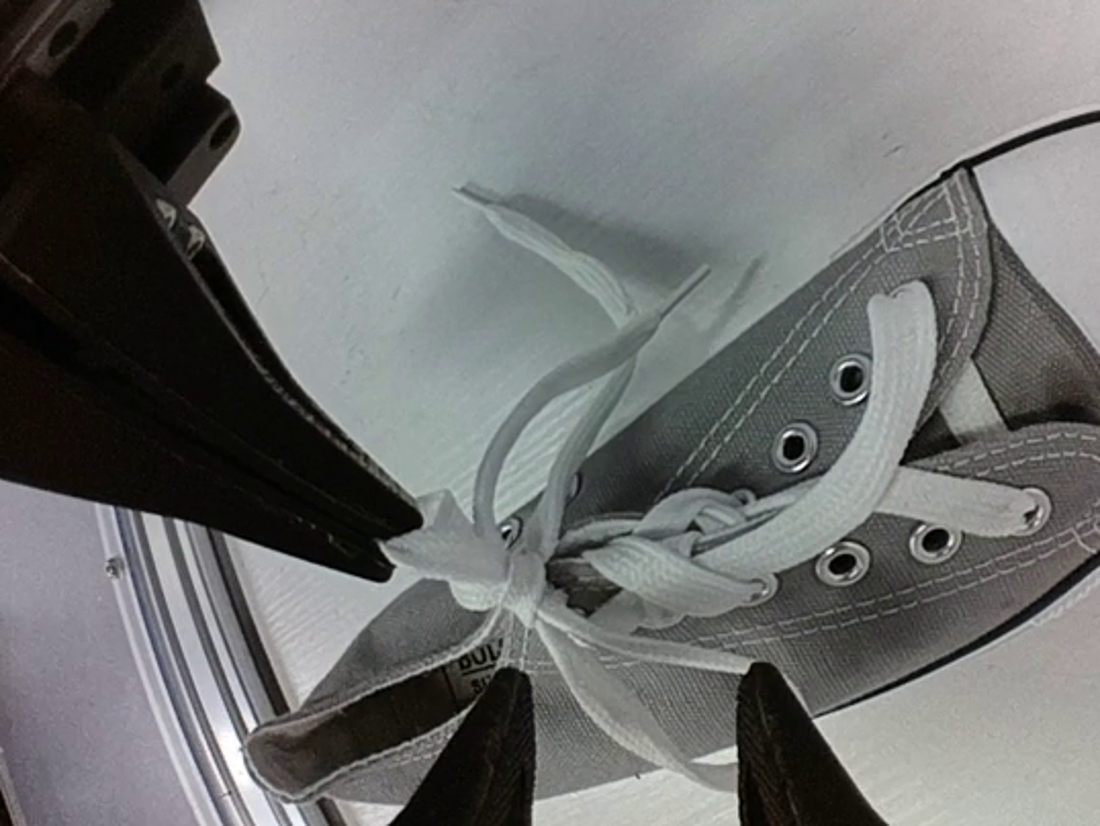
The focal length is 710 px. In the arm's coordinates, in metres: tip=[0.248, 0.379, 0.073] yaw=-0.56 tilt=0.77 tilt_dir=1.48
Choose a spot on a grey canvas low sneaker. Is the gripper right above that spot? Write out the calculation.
Grey canvas low sneaker: pixel (890, 477)
Where the gripper would land: (706, 652)
Offset right in the image ≈ 0.032 m
Offset up in the image ≈ 0.031 m
Image right, in the arm's axes = (cos(yaw), sin(yaw)) = (cos(-0.56), sin(-0.56)) = (0.847, -0.531)
Image up, in the arm's axes = (-sin(yaw), cos(yaw)) = (0.531, 0.847)
Move = offset right × image right + offset up × image up = 0.032 × (0.847, -0.531) + 0.031 × (0.531, 0.847) = (0.044, 0.009) m
New position = tip + move = (0.248, 0.379) + (0.044, 0.009) = (0.292, 0.388) m
Distance to move = √(0.044² + 0.009²) = 0.045 m
Lined up (within 0.02 m)? 0.045 ≥ 0.02, so no
